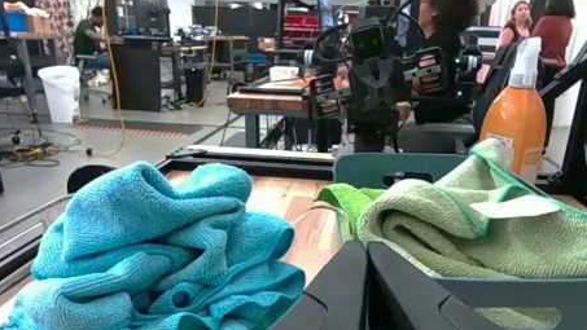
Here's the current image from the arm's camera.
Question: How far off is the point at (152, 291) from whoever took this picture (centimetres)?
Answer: 27

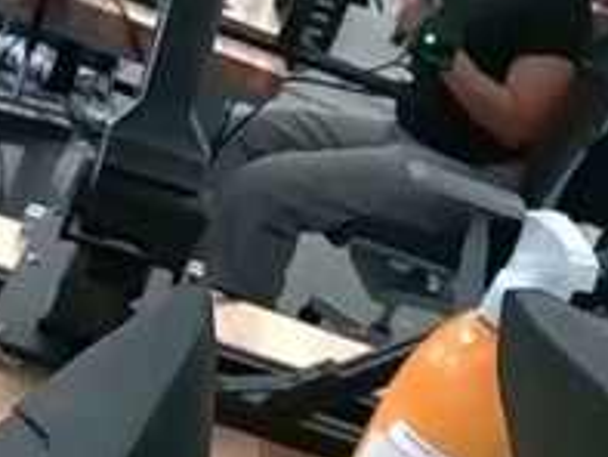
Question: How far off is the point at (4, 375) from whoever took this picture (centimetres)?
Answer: 64

